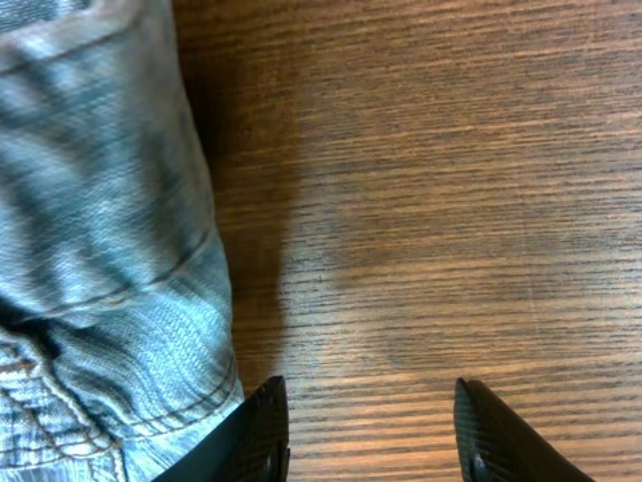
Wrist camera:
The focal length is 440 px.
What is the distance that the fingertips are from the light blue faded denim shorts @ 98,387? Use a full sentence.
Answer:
The light blue faded denim shorts @ 98,387 sits 2.3 inches from the gripper's fingertips.
